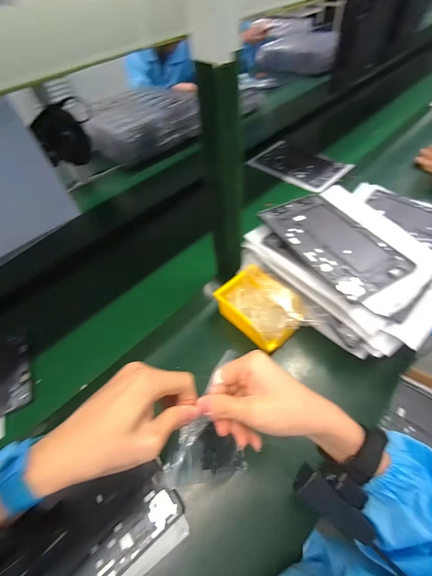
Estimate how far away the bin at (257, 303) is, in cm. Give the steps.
Edge pixels: (229, 279), (292, 334)
True size ≈ 15.5 cm
Apparent size = √((292 − 229)² + (334 − 279)²) = 84 px
Focal length ≈ 270 px
Depth = focal length × true size ÷ apparent size = 270 × 15.5 ÷ 84 = 49.8 cm
